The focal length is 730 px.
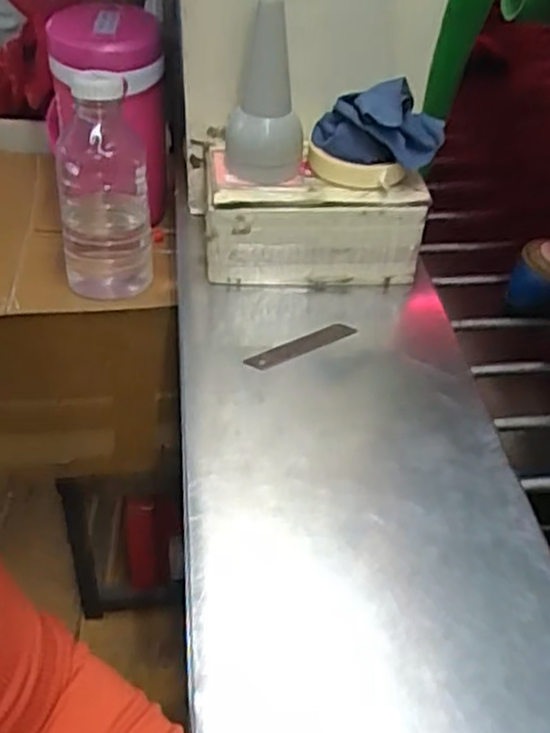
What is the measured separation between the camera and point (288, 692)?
0.41 m

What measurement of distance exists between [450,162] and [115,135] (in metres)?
0.44

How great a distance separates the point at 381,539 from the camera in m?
0.48

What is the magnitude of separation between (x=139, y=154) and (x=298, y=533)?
442mm

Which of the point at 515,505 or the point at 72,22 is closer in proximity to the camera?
the point at 515,505

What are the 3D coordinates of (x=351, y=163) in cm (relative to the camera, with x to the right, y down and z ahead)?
(6.7, -17.6, 62.9)

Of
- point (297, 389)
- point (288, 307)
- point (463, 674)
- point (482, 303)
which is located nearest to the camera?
point (463, 674)

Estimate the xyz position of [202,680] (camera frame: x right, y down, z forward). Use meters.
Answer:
(-0.040, 0.174, 0.414)

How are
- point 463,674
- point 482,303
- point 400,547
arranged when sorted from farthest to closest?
point 482,303
point 400,547
point 463,674

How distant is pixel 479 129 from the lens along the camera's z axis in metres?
1.03

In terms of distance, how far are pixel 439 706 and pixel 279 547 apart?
0.13 metres

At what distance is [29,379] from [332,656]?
0.53 m

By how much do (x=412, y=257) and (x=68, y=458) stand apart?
0.52 metres

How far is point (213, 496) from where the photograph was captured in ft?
1.65

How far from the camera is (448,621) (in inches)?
17.52

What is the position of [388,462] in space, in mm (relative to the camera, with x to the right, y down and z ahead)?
(82, 69, 529)

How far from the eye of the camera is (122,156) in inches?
29.27

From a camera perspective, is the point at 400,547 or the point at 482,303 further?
the point at 482,303

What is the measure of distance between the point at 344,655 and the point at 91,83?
0.53 m

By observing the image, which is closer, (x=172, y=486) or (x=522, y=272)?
(x=522, y=272)

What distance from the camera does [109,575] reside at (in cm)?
116.8

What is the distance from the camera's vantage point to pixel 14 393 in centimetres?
84.7

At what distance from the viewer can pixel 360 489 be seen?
1.668 ft
